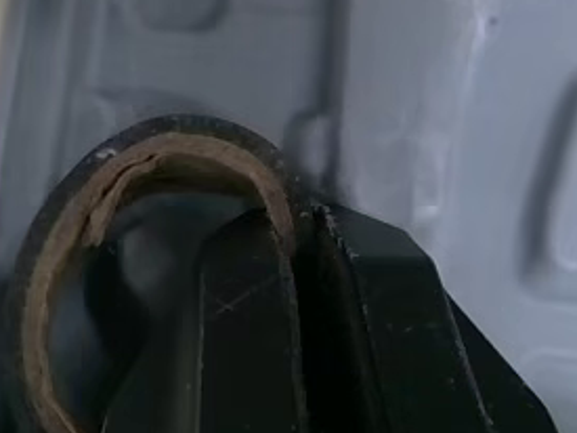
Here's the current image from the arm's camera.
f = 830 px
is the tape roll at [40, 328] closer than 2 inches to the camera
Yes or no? no
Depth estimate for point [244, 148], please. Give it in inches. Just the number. 3.9
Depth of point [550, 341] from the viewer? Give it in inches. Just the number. 4.2
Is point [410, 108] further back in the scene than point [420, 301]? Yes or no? yes
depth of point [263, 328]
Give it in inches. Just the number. 2.7
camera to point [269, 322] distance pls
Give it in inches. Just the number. 2.7
